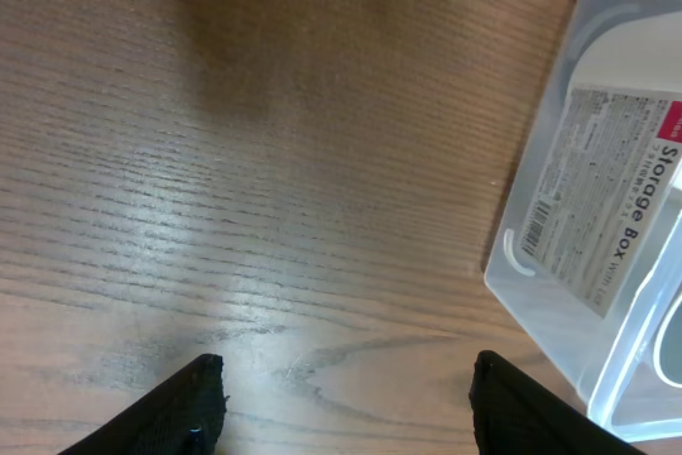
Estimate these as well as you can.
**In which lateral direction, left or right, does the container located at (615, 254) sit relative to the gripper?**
right

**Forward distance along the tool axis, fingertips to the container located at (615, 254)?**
around 57 mm

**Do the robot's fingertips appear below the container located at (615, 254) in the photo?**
yes

